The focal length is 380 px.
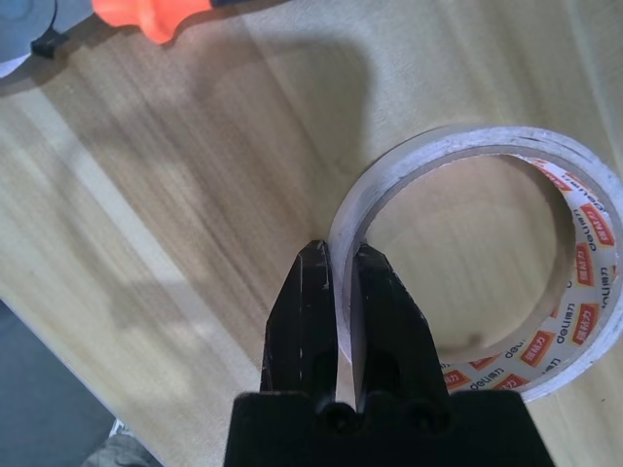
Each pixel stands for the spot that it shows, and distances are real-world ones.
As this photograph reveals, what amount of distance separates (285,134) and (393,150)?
0.110 ft

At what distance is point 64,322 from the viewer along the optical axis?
0.125m

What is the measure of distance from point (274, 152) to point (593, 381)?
0.148 metres

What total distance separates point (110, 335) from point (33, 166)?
5.8cm

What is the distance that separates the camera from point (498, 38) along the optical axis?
0.112 metres

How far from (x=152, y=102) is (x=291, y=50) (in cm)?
4.3

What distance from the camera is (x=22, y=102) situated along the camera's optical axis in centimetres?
10.8

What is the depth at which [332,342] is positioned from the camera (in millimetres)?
82

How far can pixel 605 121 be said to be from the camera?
4.68 inches

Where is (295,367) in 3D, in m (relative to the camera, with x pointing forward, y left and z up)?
(0.076, 0.002, -0.027)

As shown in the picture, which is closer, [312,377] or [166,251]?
[312,377]

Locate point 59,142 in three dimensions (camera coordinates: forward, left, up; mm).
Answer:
(112, 73, 26)

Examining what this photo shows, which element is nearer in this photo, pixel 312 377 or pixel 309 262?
pixel 312 377

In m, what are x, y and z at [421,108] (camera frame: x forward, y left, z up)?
(0.117, -0.035, 0.038)

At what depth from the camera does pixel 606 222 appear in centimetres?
11.6

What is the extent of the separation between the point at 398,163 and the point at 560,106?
0.059m

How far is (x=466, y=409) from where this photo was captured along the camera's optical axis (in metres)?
0.060

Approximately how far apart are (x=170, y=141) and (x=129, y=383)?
8.5 cm

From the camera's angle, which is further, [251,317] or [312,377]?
[251,317]

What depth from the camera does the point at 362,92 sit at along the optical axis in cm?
11.5

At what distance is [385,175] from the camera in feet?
0.343
